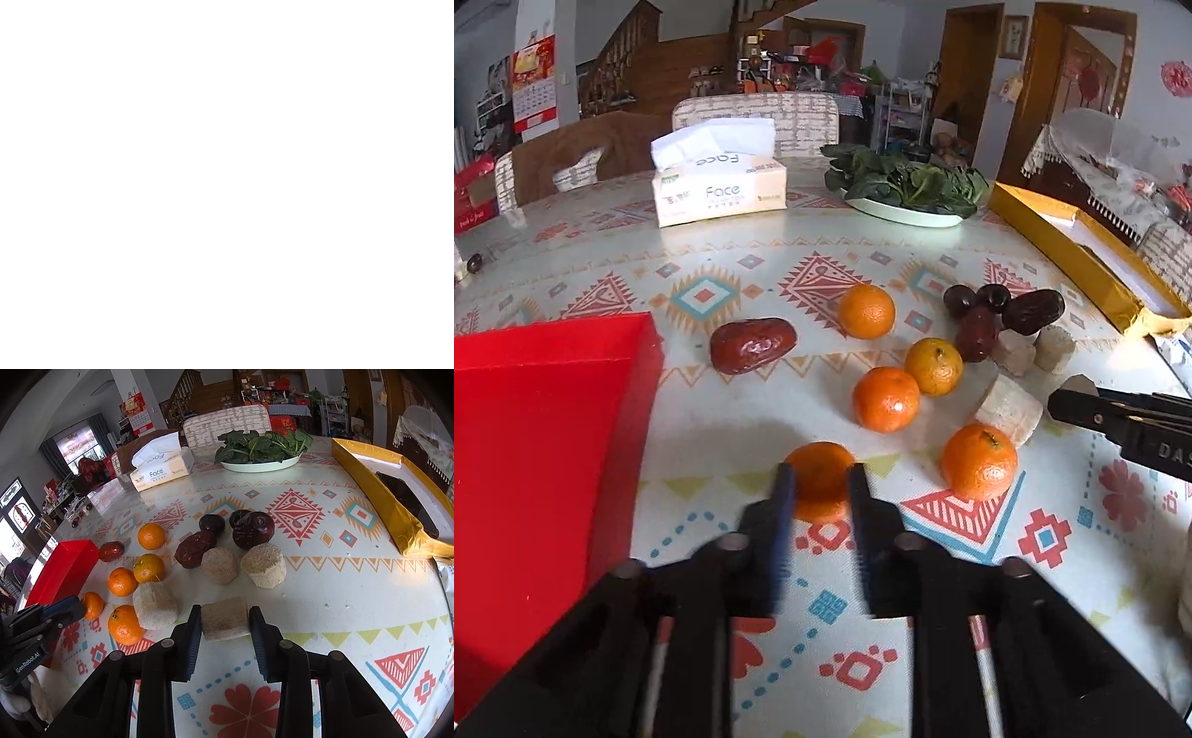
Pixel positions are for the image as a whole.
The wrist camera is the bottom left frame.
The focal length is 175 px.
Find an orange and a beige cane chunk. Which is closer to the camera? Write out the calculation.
Orange: pixel (93, 604), depth ≈ 15.3 cm
Beige cane chunk: pixel (224, 621), depth ≈ 10.3 cm
Depths: 10.3 < 15.3
Answer: beige cane chunk
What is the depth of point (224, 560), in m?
0.148
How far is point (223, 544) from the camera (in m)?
0.185
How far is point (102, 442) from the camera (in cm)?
390.0
